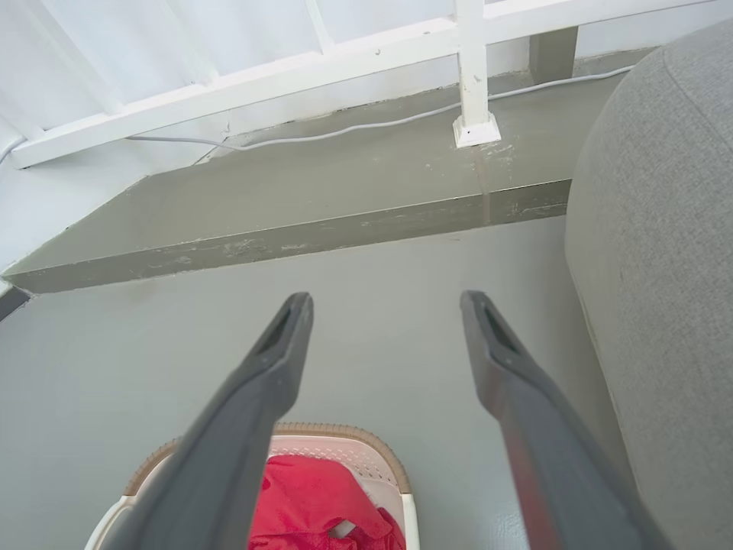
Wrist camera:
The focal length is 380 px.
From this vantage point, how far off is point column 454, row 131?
25.0 inches
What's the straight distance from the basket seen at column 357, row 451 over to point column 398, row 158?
18.7 inches
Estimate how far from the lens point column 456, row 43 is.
19.7 inches
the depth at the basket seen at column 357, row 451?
13.4 inches
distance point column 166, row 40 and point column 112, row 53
5.1 inches
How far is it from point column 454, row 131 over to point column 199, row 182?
20.4 inches
